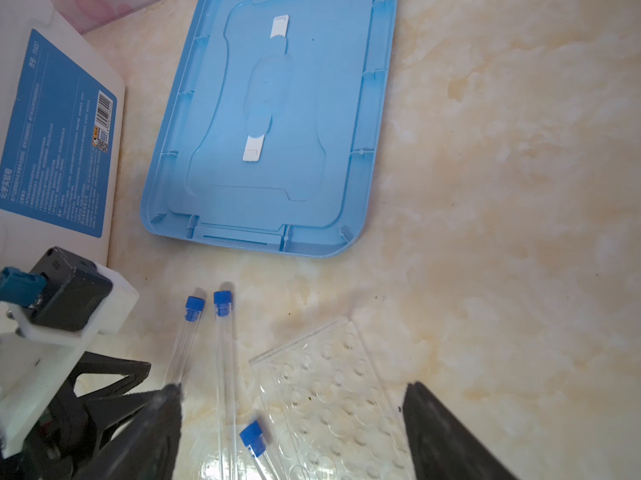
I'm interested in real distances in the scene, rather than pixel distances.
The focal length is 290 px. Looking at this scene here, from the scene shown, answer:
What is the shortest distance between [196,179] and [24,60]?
186 millimetres

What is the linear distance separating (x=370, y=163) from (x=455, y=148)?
6.5 cm

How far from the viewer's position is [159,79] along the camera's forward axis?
1.182 ft

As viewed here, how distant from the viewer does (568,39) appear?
23.7cm

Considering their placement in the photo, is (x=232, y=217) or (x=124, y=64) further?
(x=124, y=64)

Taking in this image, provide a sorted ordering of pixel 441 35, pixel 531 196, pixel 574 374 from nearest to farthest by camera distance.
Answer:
1. pixel 574 374
2. pixel 531 196
3. pixel 441 35

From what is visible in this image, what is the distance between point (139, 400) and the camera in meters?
0.190

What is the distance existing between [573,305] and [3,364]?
32.5 centimetres

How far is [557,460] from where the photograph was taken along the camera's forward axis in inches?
7.22

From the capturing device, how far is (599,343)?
191mm

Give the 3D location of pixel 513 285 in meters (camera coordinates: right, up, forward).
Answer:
(0.128, -0.028, 0.209)

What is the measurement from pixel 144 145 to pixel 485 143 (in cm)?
36.5

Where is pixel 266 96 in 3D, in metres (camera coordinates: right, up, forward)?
(-0.058, 0.141, 0.295)

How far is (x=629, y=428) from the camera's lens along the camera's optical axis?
0.180 meters

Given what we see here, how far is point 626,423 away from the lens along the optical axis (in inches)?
7.11

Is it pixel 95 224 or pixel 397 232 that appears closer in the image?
pixel 397 232

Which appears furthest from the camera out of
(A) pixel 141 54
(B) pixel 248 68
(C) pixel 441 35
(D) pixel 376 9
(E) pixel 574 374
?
(A) pixel 141 54

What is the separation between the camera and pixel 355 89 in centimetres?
26.9

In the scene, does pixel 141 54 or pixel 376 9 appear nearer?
pixel 376 9

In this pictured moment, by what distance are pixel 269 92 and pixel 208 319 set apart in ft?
0.733

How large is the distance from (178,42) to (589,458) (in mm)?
536

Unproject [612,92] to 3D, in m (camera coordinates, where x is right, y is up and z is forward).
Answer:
(0.200, 0.096, 0.221)

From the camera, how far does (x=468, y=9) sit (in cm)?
26.4
